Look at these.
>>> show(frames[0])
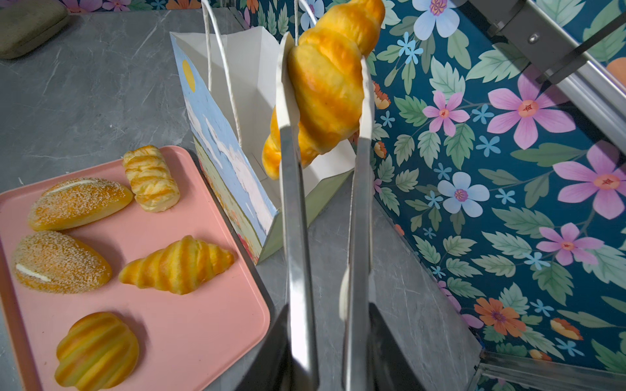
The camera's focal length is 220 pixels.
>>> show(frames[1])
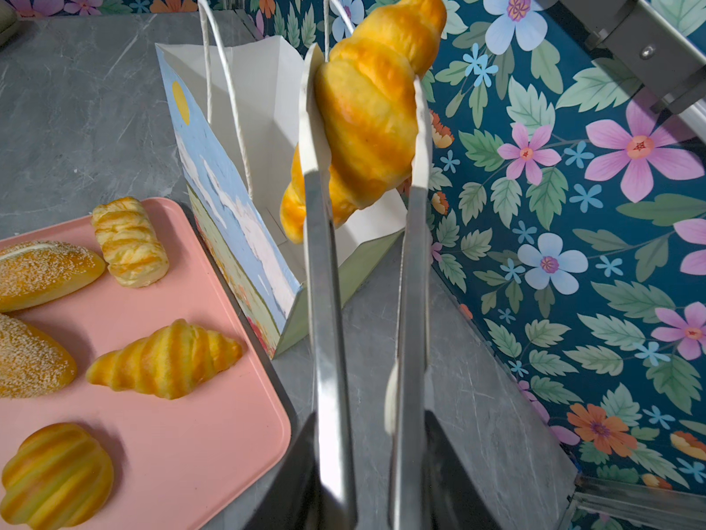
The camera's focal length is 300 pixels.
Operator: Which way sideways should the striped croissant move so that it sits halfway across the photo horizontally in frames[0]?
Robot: Right
